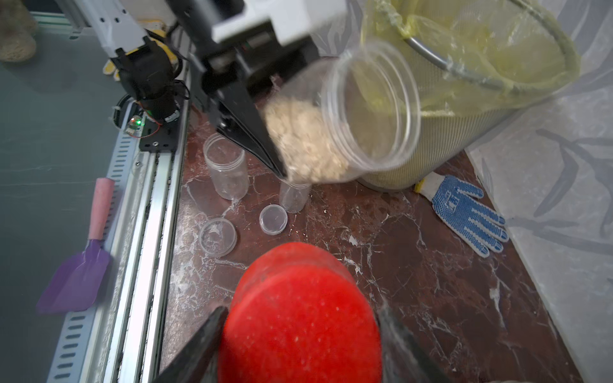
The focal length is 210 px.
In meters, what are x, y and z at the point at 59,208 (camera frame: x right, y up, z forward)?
(-0.429, -0.026, 0.384)

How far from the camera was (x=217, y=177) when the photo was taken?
36.5 centimetres

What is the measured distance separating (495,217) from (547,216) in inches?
3.19

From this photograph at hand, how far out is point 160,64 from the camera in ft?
1.247

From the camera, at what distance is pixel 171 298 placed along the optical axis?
35.3 cm

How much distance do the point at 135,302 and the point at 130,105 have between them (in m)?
0.405

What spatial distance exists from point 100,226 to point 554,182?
33.97 inches

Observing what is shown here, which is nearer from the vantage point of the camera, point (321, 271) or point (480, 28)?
point (321, 271)

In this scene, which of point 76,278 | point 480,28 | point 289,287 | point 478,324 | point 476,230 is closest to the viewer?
point 289,287

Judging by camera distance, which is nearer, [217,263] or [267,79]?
[267,79]

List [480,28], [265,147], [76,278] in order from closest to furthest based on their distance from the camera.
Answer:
[265,147] < [76,278] < [480,28]

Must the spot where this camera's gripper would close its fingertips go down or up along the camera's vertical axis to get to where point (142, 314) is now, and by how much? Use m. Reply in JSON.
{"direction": "down", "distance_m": 0.129}

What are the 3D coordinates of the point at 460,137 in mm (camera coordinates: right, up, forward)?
(244, 79, 325)

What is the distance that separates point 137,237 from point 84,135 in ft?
0.838

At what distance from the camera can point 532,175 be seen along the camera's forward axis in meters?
0.469

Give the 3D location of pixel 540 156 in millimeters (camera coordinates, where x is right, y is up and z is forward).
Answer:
(511, 73, 456)

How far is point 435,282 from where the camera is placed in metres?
0.420

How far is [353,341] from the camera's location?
7.5 cm

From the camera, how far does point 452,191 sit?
1.671ft

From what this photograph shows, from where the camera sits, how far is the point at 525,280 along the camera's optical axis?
446 mm

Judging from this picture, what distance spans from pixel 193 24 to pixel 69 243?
42.2cm

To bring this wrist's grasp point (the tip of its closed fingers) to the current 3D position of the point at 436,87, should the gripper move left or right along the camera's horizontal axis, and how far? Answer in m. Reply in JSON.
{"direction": "right", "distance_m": 0.155}

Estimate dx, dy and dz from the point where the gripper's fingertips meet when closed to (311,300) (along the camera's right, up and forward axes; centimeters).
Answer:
(0.3, 1.6, -2.1)

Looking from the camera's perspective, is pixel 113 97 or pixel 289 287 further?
pixel 113 97

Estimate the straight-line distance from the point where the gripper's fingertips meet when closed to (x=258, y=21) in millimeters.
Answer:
153

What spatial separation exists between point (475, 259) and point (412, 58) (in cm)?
41.5

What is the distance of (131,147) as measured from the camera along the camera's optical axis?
0.454 meters
